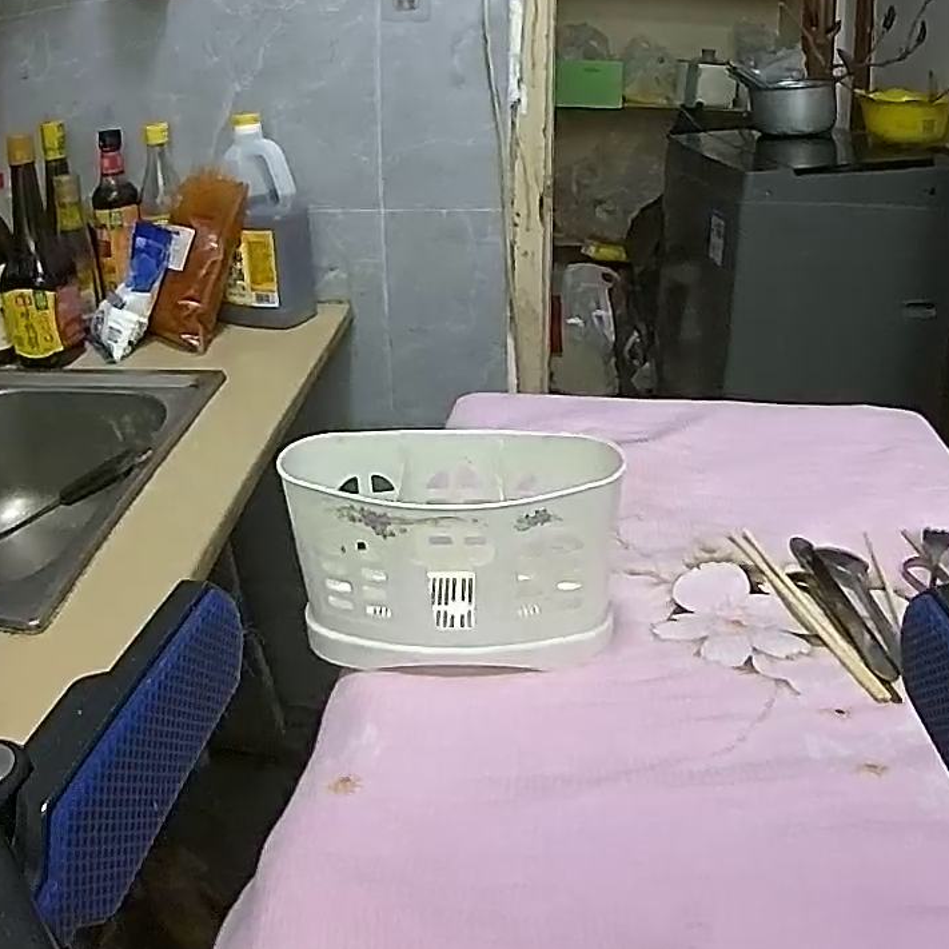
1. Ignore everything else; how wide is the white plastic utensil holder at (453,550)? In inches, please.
~6.9 in.
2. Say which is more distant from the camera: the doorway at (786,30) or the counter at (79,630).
The doorway.
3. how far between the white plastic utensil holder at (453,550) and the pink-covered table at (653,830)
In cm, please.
~17.6 cm.
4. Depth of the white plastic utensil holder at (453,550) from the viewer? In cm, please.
~41.6 cm.
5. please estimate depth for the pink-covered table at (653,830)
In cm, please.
~34.7 cm.
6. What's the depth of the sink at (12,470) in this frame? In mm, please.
~758 mm.
